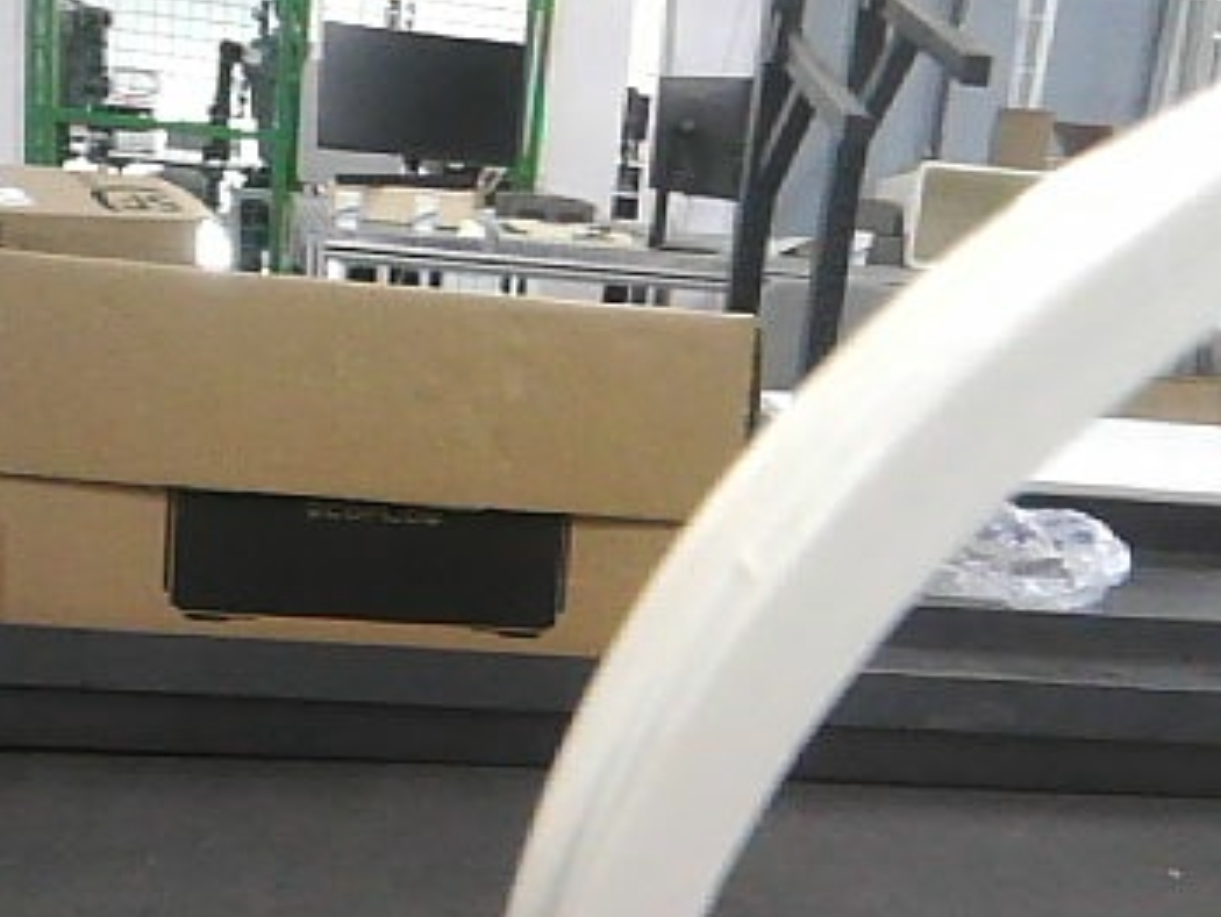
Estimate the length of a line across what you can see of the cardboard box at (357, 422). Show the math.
Real size ≈ 20.7 cm
Edges: (341, 639), (368, 288)
Size in the image = √((368 − 341)² + (639 − 288)²) = 352 px
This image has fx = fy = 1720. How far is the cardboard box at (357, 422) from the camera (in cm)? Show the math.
Distance from the camera = focal length × real size ÷ size in the image = 1720 × 20.7 ÷ 352 = 101.1 cm
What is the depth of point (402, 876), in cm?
90.5
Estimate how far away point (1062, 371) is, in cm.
7.9
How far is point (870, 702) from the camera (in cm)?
105.2
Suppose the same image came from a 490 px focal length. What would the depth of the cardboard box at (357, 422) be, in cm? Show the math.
Distance from the camera = focal length × real size ÷ size in the image = 490 × 20.7 ÷ 352 = 28.8 cm
